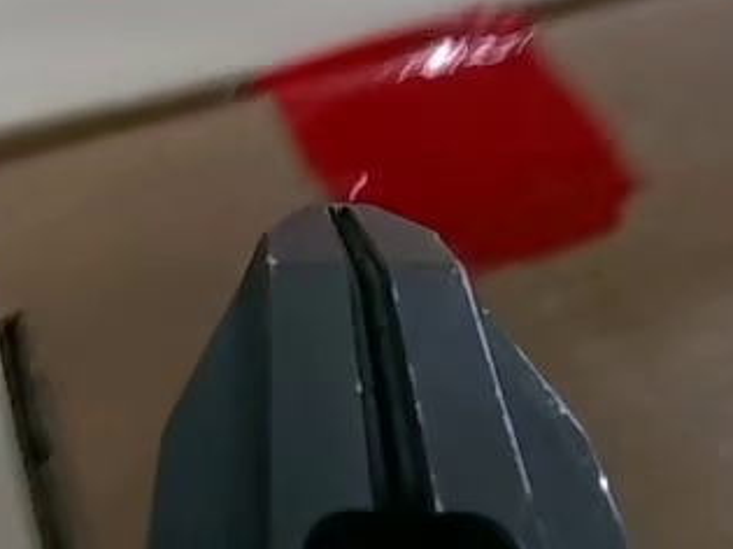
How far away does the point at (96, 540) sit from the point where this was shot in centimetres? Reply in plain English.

Depth: 9.5cm.

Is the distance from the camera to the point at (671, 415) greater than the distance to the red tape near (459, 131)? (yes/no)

no

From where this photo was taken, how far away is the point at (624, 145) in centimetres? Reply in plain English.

The camera is 13.4cm from the point at (624, 145).

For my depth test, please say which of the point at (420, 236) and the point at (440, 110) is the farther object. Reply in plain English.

The point at (440, 110) is the more distant one.

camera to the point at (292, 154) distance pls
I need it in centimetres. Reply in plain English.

12.6cm from the camera.

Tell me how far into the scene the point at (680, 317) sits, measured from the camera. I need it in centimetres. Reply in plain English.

Its depth is about 12.0cm.

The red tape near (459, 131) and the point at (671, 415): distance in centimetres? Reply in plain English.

Roughly 4.7cm in a straight line.

